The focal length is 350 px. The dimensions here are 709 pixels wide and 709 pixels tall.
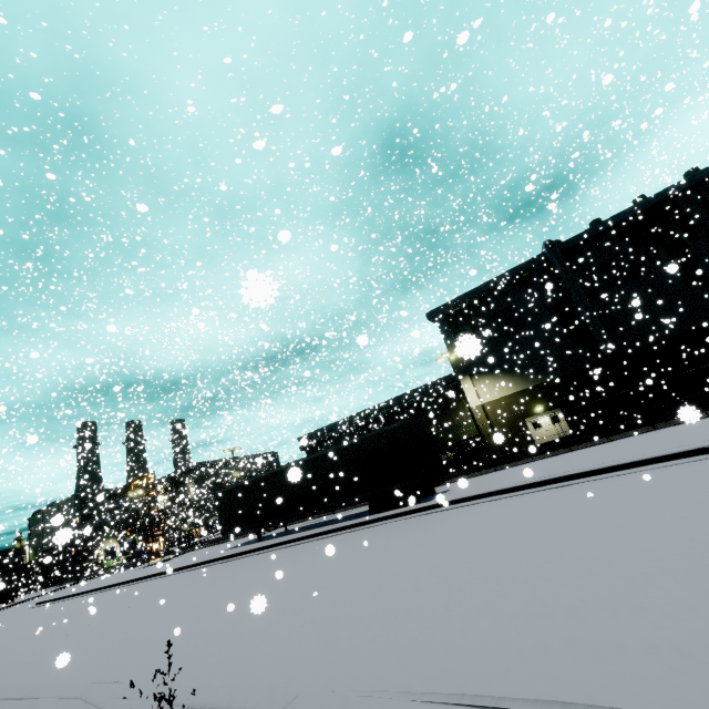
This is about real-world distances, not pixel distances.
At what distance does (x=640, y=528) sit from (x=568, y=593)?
2.39 meters

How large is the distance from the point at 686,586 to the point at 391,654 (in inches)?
130

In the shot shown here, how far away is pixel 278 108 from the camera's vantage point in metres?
4.84

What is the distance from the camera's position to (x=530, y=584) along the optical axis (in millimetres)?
4969

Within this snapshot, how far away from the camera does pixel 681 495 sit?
6.70 metres

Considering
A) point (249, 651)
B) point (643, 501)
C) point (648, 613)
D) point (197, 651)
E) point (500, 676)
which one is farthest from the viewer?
point (643, 501)

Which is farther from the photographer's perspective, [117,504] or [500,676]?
[117,504]

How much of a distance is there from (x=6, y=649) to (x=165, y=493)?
43.5 metres

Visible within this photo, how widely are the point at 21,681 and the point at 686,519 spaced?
45.9 feet

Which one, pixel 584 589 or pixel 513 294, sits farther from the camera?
pixel 513 294

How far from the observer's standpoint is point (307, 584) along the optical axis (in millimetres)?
8891

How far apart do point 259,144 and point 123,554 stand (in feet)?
243

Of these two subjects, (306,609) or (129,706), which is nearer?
(129,706)

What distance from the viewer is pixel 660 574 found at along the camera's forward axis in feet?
13.6

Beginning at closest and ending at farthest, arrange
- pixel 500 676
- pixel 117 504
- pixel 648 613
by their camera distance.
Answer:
pixel 500 676 → pixel 648 613 → pixel 117 504

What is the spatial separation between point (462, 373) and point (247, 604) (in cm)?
2993

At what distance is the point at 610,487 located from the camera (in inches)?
355

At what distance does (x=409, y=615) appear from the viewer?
17.0 ft

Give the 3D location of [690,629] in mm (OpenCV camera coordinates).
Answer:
(2923, 2393, 3082)

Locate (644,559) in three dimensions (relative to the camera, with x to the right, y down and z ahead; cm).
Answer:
(378, 268, 463)

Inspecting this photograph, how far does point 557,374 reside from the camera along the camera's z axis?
102 feet

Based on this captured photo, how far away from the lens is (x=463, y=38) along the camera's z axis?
386 centimetres

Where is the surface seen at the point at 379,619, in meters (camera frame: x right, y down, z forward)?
(0.38, 4.02, 5.37)
